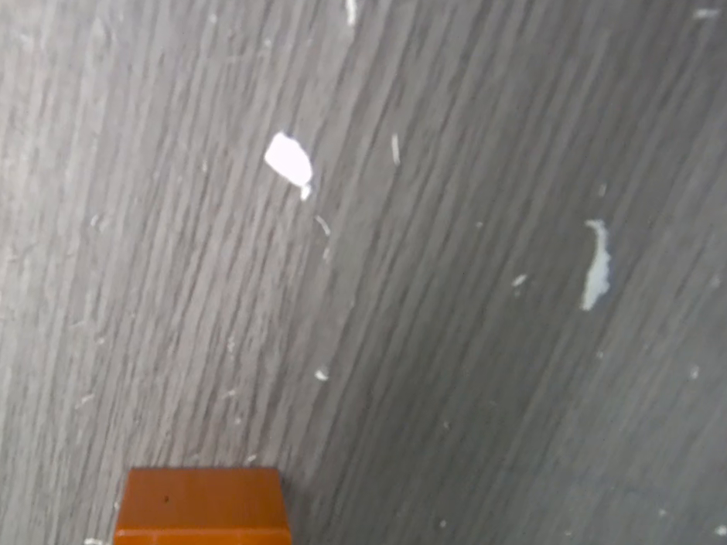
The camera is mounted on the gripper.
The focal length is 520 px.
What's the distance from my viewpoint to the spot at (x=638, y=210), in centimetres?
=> 11.1 centimetres
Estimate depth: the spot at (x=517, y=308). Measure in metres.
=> 0.110 metres
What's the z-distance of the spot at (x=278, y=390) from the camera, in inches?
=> 4.0 inches
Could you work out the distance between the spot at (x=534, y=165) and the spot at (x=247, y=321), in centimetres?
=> 5.7 centimetres
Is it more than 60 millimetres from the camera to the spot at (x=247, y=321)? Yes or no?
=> Yes
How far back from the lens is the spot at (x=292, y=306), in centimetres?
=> 9.8 centimetres
